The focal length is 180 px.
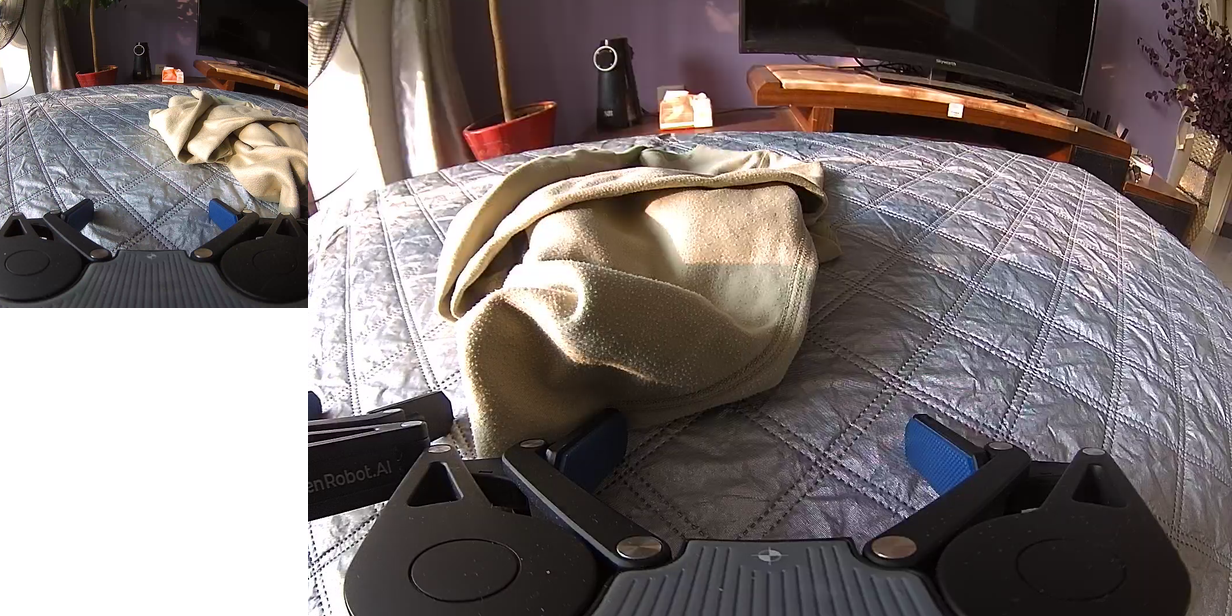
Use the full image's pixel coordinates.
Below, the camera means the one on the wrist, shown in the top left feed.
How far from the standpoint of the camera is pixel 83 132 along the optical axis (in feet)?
0.840

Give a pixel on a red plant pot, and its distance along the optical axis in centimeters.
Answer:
(97, 76), 80.8 centimeters

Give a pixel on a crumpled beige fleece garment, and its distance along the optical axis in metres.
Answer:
(235,140), 0.186 metres

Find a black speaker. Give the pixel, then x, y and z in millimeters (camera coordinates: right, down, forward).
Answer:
[142,61], at (-68, -552, 956)

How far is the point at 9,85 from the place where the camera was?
773mm

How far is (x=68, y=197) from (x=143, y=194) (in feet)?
0.244

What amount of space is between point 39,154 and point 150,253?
0.223m

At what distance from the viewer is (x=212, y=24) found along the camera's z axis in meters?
0.753

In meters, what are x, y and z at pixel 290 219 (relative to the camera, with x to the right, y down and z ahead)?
(0.078, 0.036, 0.072)

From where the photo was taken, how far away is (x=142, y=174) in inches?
7.30

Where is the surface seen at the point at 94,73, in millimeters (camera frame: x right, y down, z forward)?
(-302, -412, 798)

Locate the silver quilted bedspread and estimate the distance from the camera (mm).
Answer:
(81, 146), 226 mm

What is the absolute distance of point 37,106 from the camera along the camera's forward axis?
375 mm

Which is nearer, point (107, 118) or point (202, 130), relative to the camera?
point (202, 130)

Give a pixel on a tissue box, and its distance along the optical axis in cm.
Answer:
(172, 74), 95.0 cm

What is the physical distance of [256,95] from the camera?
458 mm

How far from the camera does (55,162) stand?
0.652 feet

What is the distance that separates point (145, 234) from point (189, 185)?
0.226 ft

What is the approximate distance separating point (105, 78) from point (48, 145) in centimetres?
72.8

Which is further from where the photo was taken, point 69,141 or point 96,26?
point 96,26

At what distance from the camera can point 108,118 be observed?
11.69 inches
